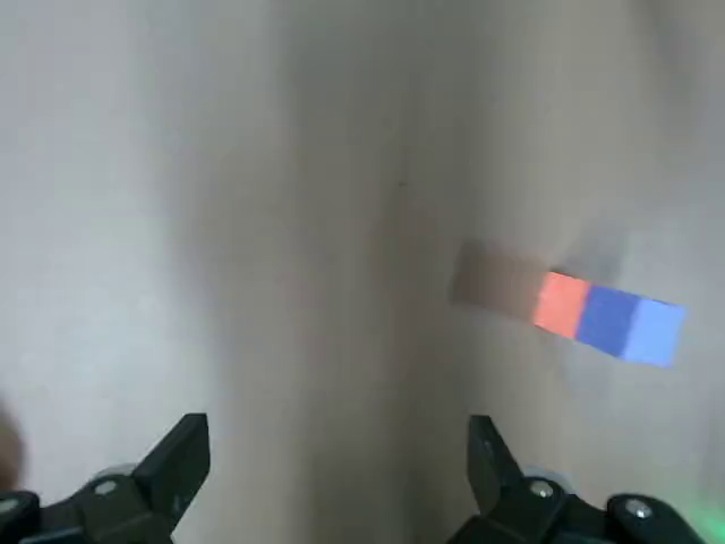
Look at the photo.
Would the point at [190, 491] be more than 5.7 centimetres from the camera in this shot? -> Yes.
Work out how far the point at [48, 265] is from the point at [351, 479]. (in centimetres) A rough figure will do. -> 35 centimetres.
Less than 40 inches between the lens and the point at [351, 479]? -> Yes.
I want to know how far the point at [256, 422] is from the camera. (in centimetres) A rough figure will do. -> 42 centimetres.
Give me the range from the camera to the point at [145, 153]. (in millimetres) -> 348 millimetres.
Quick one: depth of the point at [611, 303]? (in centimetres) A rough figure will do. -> 42 centimetres.
